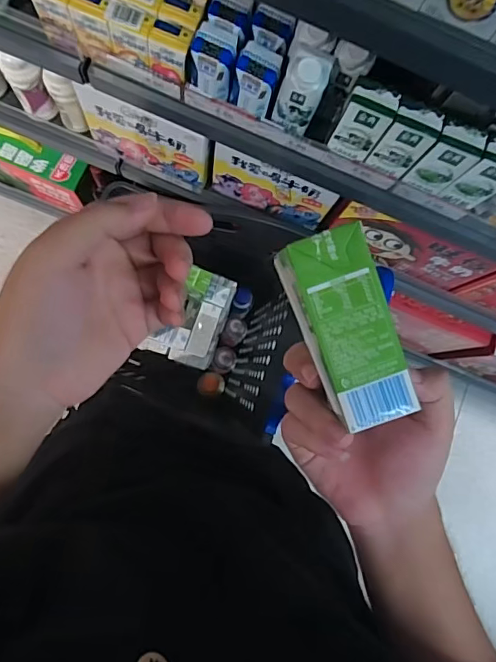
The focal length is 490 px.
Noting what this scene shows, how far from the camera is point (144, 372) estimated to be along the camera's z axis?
1.239 meters

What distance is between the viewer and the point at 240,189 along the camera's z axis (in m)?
0.902

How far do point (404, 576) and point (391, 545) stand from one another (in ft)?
0.074

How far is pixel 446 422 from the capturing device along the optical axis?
0.285 m

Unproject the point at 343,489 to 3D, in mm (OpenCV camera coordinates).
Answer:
(61, 101, 309)

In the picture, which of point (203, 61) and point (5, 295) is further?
point (203, 61)

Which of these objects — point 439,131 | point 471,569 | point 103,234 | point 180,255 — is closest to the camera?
point 103,234

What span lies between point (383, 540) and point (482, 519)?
4.464 ft

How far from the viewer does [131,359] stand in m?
1.286

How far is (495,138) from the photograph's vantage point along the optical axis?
557mm

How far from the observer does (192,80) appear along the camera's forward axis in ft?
2.012

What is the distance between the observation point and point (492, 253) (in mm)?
743

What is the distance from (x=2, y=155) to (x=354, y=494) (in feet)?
3.593

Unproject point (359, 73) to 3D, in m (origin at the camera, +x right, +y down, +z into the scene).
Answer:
(0.129, -0.299, 0.564)

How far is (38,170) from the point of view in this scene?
3.559ft

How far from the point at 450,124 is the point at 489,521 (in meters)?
1.291

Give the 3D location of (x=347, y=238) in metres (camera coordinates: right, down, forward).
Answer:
(0.052, -0.048, 0.252)

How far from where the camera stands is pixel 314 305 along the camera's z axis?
0.254 meters

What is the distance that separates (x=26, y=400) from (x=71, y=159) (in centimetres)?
97.0

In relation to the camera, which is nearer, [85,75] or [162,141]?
[85,75]

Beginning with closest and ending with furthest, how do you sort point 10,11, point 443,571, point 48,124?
point 443,571 → point 10,11 → point 48,124

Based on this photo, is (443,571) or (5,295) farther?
(443,571)
